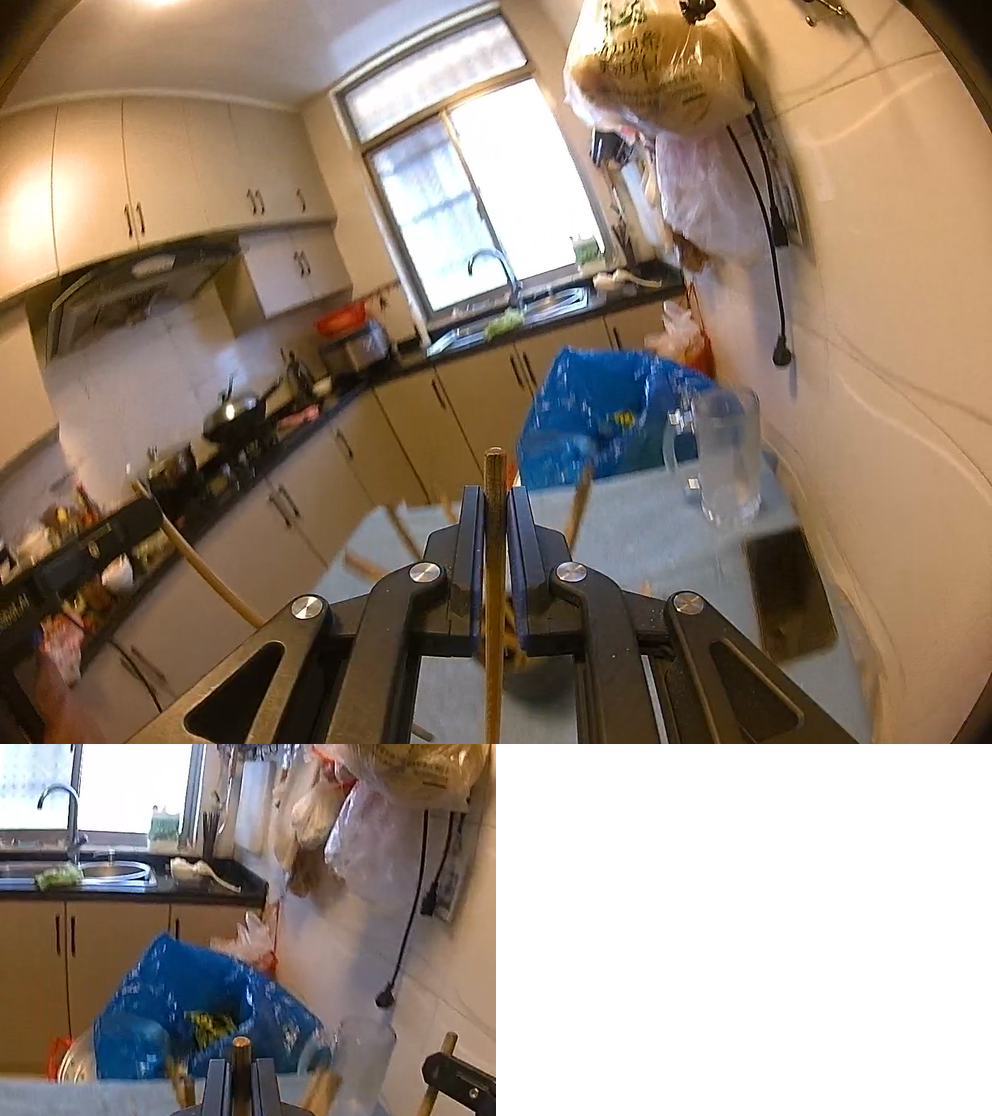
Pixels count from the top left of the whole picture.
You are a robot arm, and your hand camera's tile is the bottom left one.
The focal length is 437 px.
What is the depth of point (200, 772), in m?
1.882
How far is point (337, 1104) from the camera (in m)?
0.578
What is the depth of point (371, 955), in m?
0.902
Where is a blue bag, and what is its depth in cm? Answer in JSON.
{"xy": [174, 1004], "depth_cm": 89.7}
